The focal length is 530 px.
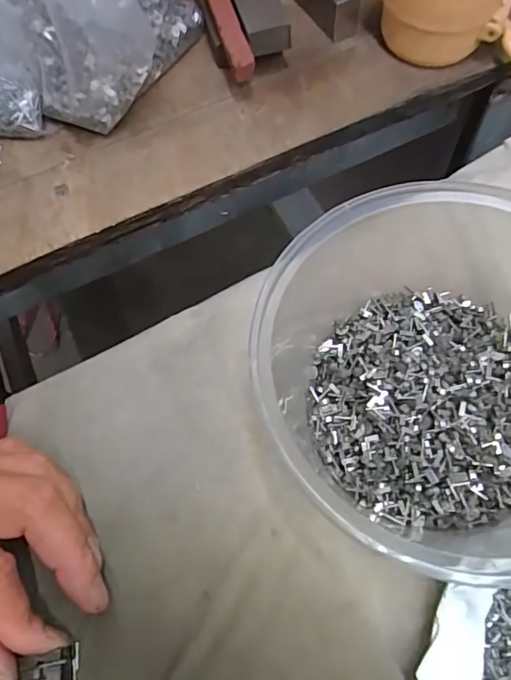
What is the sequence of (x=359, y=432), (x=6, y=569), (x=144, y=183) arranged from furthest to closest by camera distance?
(x=144, y=183), (x=359, y=432), (x=6, y=569)

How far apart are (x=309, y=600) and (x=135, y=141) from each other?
0.24 metres

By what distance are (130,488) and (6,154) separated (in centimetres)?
19.3

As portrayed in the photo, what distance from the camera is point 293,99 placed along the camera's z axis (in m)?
0.29

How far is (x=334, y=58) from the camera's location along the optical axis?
0.30 m

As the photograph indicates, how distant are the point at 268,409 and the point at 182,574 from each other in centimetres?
8.7

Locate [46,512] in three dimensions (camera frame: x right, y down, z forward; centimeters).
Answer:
(-7.7, 6.3, 20.1)

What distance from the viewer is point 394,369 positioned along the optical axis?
8.96 inches

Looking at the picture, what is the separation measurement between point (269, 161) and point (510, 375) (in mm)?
158

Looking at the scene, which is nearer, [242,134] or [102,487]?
[102,487]

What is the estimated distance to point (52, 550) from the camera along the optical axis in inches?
7.96

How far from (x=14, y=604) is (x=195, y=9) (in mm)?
311

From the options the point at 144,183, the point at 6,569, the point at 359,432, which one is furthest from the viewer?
the point at 144,183

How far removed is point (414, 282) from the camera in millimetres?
245

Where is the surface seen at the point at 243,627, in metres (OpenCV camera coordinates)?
(-0.005, 0.110, 0.211)

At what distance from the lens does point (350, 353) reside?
239 millimetres

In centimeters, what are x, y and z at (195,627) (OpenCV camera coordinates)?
(-2.3, 11.1, 21.1)

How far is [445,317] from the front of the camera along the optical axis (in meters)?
0.24

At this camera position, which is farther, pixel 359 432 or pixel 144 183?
pixel 144 183

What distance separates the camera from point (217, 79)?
0.981 feet

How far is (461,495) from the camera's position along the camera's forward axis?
0.21 m

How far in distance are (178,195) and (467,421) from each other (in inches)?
6.81

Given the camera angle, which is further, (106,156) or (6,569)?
(106,156)
